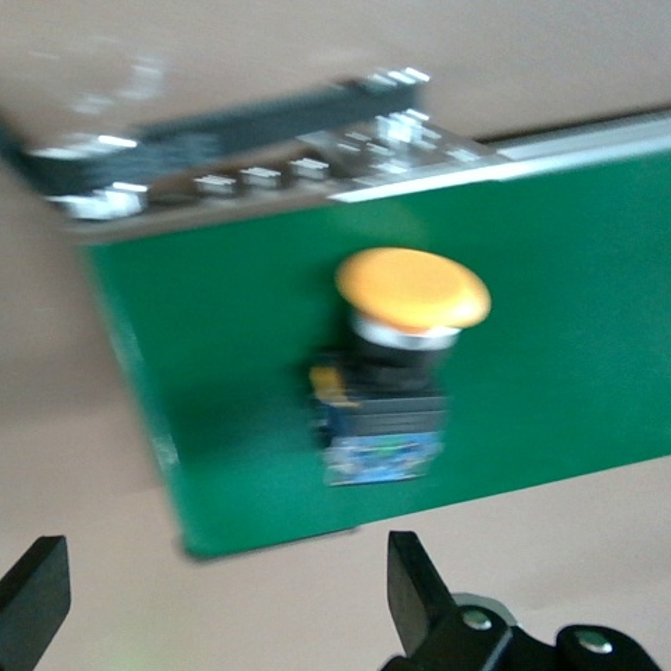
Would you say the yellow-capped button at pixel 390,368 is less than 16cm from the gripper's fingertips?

Yes

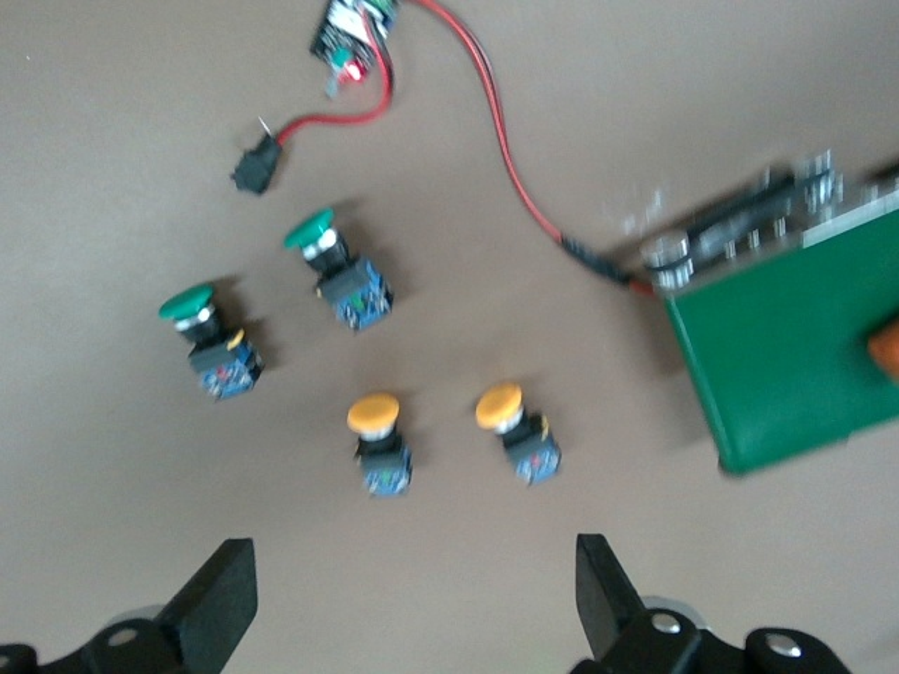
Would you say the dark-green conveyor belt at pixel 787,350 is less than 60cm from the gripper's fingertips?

Yes

